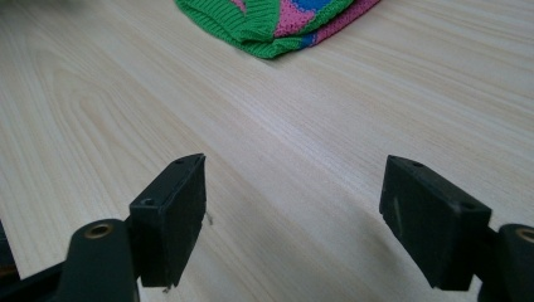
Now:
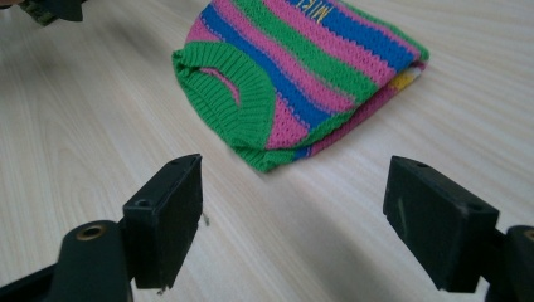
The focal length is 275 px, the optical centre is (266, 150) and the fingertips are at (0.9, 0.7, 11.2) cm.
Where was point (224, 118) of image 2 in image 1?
[230, 24]
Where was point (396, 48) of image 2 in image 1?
out of view
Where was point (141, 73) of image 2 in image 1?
[139, 6]
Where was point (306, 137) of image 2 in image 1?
[313, 19]
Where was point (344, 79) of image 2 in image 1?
out of view
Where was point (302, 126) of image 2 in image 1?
[308, 12]
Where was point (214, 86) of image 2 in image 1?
[217, 2]
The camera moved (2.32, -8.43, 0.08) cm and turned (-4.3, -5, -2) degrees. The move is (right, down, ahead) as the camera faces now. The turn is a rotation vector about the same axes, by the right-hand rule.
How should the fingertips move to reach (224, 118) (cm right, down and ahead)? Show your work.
Match in image 1: (230, 24)
Lens distortion: small
Without the rotation = (230, 24) rotated by (4.3, 5, 2) degrees = (258, -2)
Parallax in y = -2 - 118 = -120 px
Pixels from centre = -2 - 150 = -152 px
Depth = (focal length * move down - pixels from centre * move ahead) / parallax = (275 * (-8.43) - (-152) * 0.08) / (-120) = (-2318.25 - (-12.16)) / (-120) = -2306.09 / (-120) = 19.2 cm
Right of the camera = (x - centre x) * depth / focal length = (224 - 266) * 19.2 / 275 = -2.9 cm
Down from the camera = (y - centre y) * depth / focal length = (118 - 150) * 19.2 / 275 = -2.2 cm
Offset = (right, down, depth) - fingertips = (-2.9, -2.2, 19.2) - (0.9, 0.7, 11.2) = (-3.8, -2.9, 8.0) cm
Between the fingers? no
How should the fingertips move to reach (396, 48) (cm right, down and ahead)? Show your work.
Match in image 1: out of view, so can't triangulate
Depth ~ 15.7 cm
Right of the camera = (x - centre x) * depth / focal length = (396 - 266) * 15.7 / 275 = 7.4 cm
Down from the camera = (y - centre y) * depth / focal length = (48 - 150) * 15.7 / 275 = -5.8 cm
Offset = (right, down, depth) - fingertips = (7.4, -5.8, 15.7) - (0.9, 0.7, 11.2) = (6.5, -6.5, 4.5) cm
Between the fingers? no
